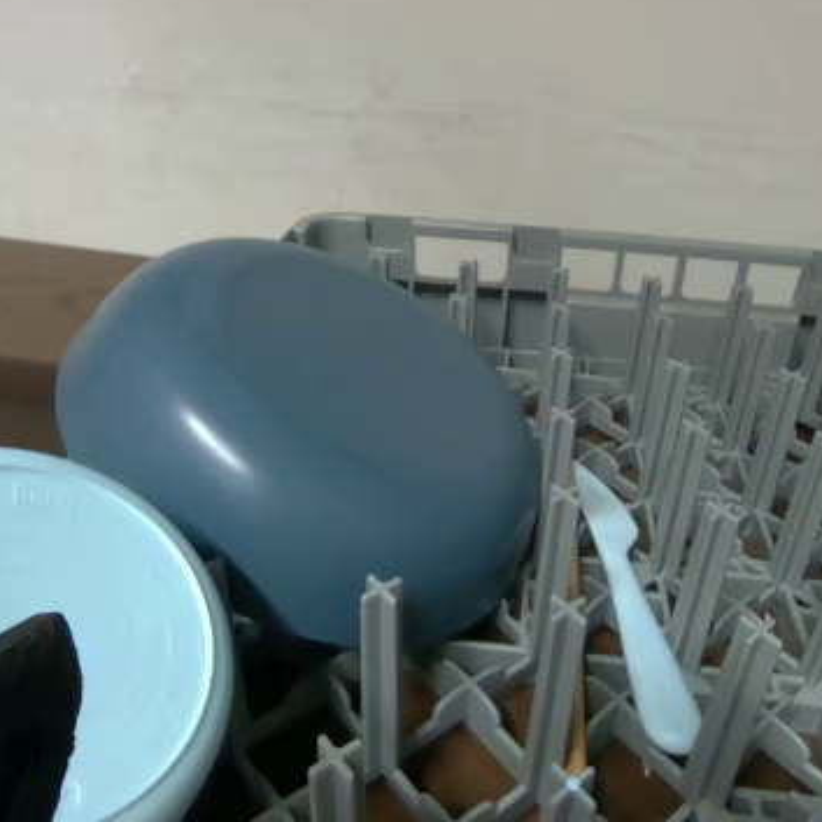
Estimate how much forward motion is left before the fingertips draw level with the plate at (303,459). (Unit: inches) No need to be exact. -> 6
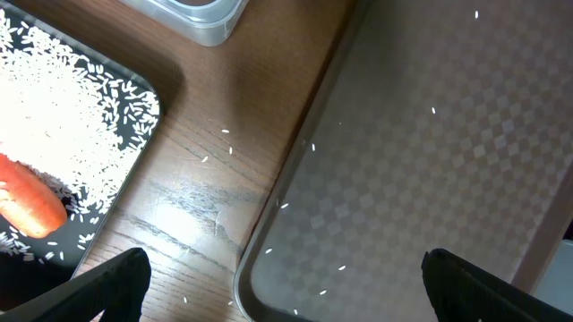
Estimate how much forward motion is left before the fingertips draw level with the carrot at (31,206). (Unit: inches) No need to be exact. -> 4
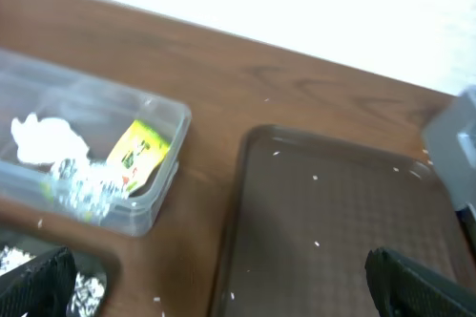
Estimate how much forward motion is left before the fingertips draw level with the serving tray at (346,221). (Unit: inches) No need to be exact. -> 10
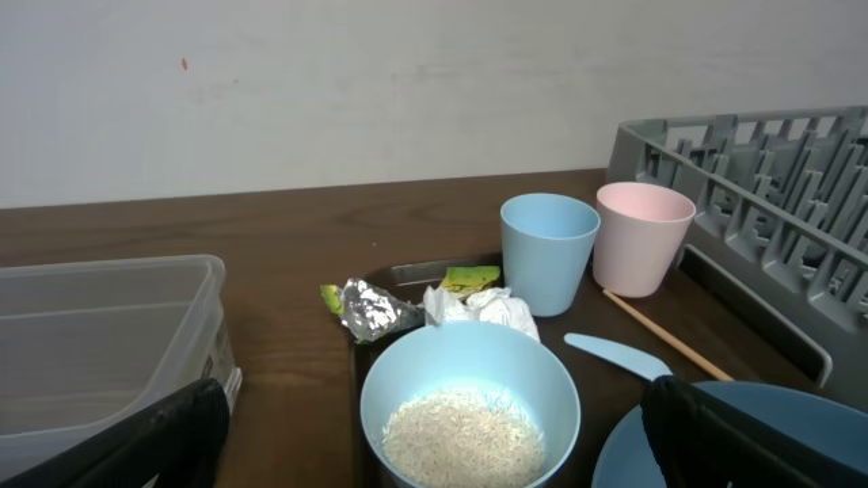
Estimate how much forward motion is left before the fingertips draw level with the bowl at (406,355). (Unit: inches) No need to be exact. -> 6
